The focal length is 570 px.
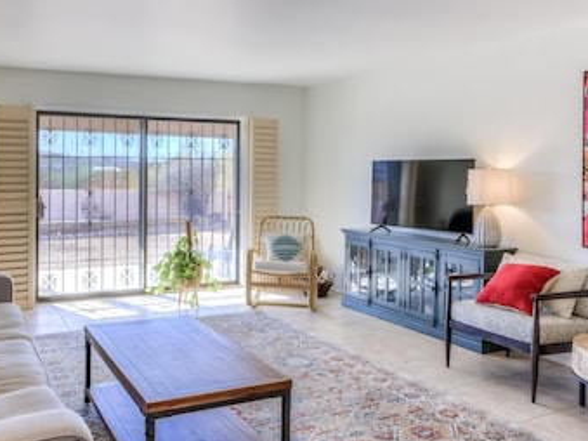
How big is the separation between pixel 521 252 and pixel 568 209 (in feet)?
1.58

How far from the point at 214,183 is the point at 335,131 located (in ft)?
4.90

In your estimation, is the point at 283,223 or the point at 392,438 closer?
the point at 392,438

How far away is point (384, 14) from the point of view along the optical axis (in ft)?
12.1

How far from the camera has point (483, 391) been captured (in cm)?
374

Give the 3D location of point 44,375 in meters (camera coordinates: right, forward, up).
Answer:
(-1.15, 2.55, -0.71)

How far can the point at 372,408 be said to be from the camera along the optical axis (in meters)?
3.38

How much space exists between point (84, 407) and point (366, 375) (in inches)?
71.1

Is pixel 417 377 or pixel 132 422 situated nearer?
pixel 132 422

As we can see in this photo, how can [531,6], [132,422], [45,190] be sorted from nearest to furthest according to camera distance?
[132,422]
[531,6]
[45,190]

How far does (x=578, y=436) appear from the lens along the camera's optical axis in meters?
3.17

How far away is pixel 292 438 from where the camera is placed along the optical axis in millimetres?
2965

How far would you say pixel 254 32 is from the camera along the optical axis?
158 inches

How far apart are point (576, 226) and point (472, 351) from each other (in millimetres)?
1167

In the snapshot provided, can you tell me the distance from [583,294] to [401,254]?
65.1 inches

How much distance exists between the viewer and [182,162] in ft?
20.6

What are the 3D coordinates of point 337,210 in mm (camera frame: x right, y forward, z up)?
(456, 6420, 115)

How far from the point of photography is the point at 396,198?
5.37m

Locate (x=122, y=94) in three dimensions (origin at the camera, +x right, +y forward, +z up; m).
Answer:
(-1.78, 5.68, 1.30)

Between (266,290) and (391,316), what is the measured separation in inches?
65.2

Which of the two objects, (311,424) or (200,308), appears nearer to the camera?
(311,424)

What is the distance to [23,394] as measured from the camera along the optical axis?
6.91 ft

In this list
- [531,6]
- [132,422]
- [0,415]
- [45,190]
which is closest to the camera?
[0,415]
